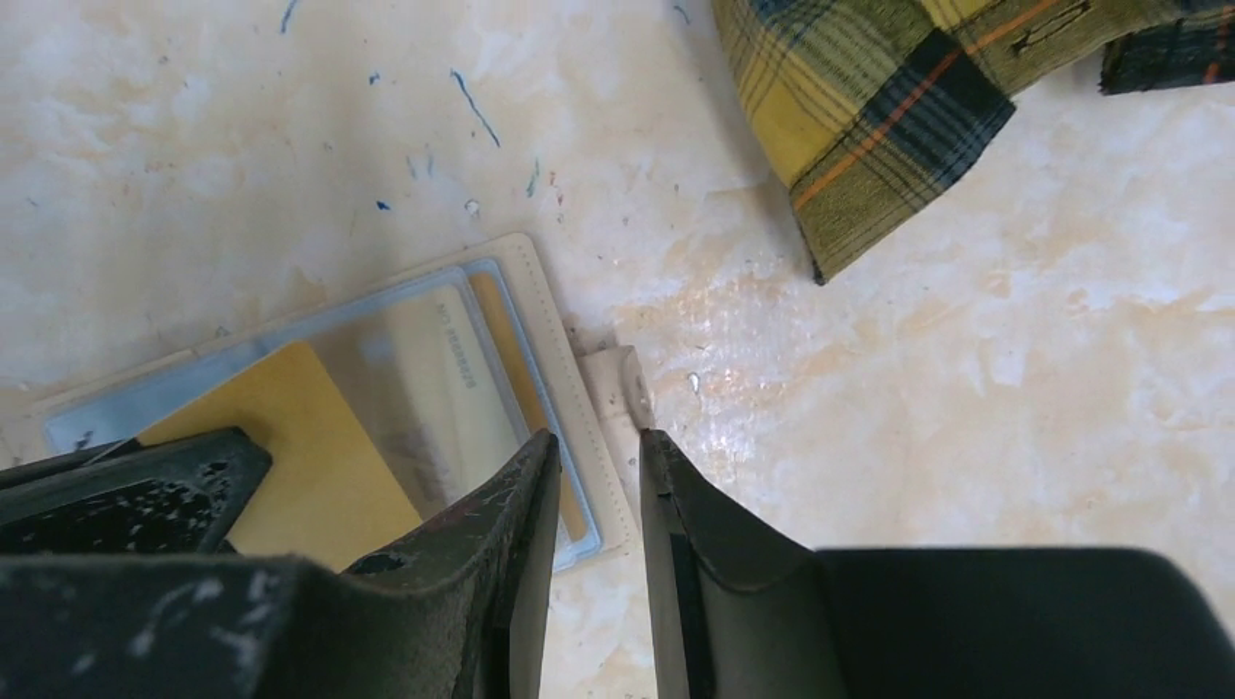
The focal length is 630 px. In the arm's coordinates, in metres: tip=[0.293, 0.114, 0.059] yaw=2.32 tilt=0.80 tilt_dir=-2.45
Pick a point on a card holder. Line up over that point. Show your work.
Card holder: at (554, 350)
Spot straight below the gripper: (593, 409)
Gap right in the image ≈ -0.012 m
Gap up in the image ≈ 0.018 m
Image right, in the arm's axes = (cos(yaw), sin(yaw)) = (cos(2.32), sin(2.32)) = (-0.681, 0.732)
Image up, in the arm's axes = (-sin(yaw), cos(yaw)) = (-0.732, -0.681)
Move = gap right * image right + gap up * image up = -0.012 * (-0.681, 0.732) + 0.018 * (-0.732, -0.681) = (-0.005, -0.021) m
Goal = tip + move = (0.293, 0.114) + (-0.005, -0.021) = (0.288, 0.093) m
Distance to move = sqrt((-0.005)^2 + (-0.021)^2) = 0.022 m
Lined up already (within 0.02 m)? 0.022 >= 0.02, so no
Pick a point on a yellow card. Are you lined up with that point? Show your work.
Yellow card: at (292, 452)
Spot straight below the gripper: (593, 409)
Gap right in the image ≈ -0.069 m
Gap up in the image ≈ -0.002 m
Image right, in the arm's axes = (cos(yaw), sin(yaw)) = (cos(2.32), sin(2.32)) = (-0.681, 0.732)
Image up, in the arm's axes = (-sin(yaw), cos(yaw)) = (-0.732, -0.681)
Move = gap right * image right + gap up * image up = -0.069 * (-0.681, 0.732) + (-0.002) * (-0.732, -0.681) = (0.048, -0.049) m
Goal = tip + move = (0.293, 0.114) + (0.048, -0.049) = (0.341, 0.065) m
Distance to move = sqrt(0.048^2 + (-0.049)^2) = 0.069 m
Lined up (within 0.02 m)? 0.069 >= 0.02, so no
